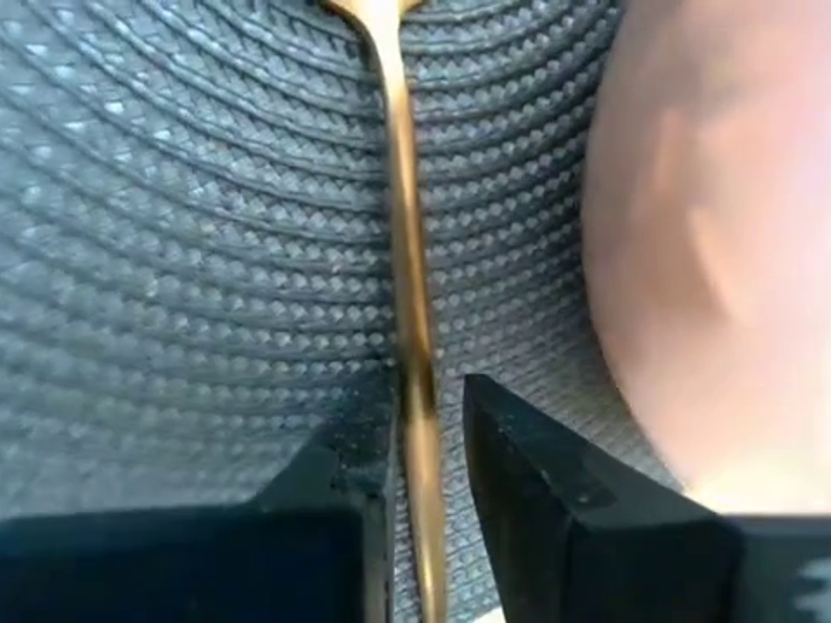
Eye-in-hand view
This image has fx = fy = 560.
Figure out the distance from the fingertips to the pinkish bowl at pixel [764, 260].
Answer:
Approximately 60 mm
How far is the grey placemat at pixel [87, 260] from my fingertips?
Answer:
Approximately 65 mm
Does the direction the gripper faces take it within 50 mm of the gold spoon at pixel [404, 260]? Reply YES or NO.
Answer:
YES
